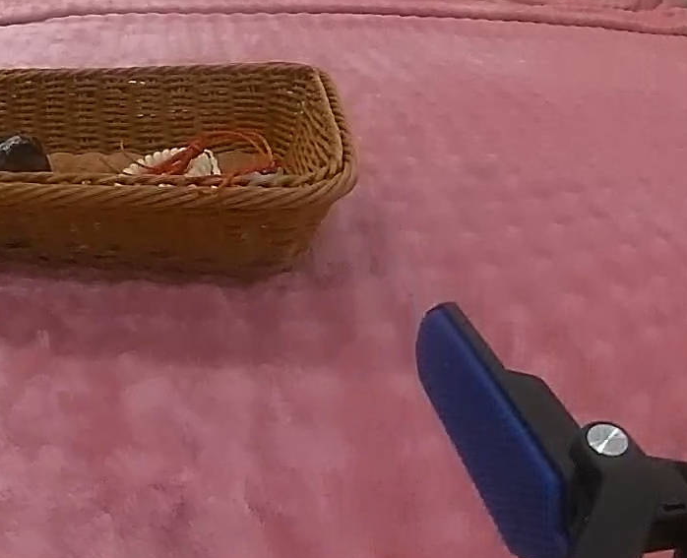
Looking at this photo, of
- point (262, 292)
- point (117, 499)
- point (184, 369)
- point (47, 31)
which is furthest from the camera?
point (47, 31)

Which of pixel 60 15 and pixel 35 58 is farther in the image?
pixel 60 15

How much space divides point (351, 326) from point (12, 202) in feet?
0.519

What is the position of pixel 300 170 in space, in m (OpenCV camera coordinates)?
(-0.024, -0.062, 0.345)

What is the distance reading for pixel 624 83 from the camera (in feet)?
2.213

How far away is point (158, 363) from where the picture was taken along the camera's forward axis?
237 millimetres

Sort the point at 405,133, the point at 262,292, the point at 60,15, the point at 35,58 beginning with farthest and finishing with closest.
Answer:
the point at 60,15 → the point at 35,58 → the point at 405,133 → the point at 262,292

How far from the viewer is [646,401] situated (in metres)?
0.238

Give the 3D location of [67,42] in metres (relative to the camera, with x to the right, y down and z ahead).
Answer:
(-0.366, -0.314, 0.711)

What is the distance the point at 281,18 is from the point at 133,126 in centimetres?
55.3

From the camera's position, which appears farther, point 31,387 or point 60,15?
point 60,15

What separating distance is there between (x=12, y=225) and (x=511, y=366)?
0.237 meters

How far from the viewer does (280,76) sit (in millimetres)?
390

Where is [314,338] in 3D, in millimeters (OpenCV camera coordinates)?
(-12, 25, 262)

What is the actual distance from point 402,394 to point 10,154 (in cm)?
22.0

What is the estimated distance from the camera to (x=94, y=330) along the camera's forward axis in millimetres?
247

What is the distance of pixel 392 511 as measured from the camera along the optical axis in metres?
0.191

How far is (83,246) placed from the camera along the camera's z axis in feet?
0.895

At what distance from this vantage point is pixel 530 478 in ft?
0.265

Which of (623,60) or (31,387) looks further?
(623,60)

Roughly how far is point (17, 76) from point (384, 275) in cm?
29.0

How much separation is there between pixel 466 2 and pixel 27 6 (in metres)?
0.793

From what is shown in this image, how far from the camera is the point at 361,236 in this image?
1.106 feet
